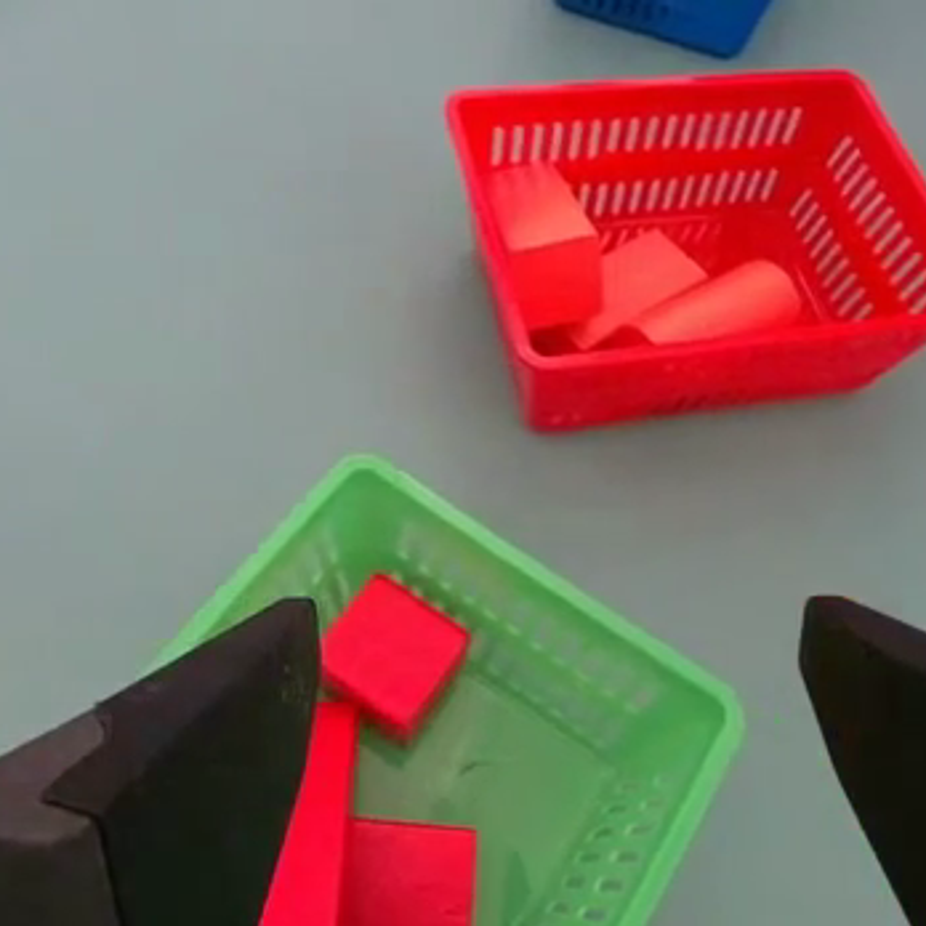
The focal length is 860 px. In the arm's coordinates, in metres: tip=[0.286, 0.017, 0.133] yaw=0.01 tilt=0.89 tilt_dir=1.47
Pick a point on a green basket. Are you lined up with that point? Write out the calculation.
Green basket: pixel (530, 772)
Where the gripper would land if lowered vertically: (455, 825)
Gap right in the image ≈ 0.021 m
Gap up in the image ≈ 0.014 m
Image right, in the arm's axes = (cos(yaw), sin(yaw)) = (cos(0.01), sin(0.01)) = (1.000, 0.010)
Image up, in the arm's axes = (-sin(yaw), cos(yaw)) = (-0.010, 1.000)
Move = gap right × image right + gap up × image up = 0.021 × (1.000, 0.010) + 0.014 × (-0.010, 1.000) = (0.021, 0.014) m
Target = tip + move = (0.286, 0.017) + (0.021, 0.014) = (0.307, 0.031) m
Distance to move = √(0.021² + 0.014²) = 0.025 m
Lined up (within 0.02 m)? 0.025 ≥ 0.02, so no
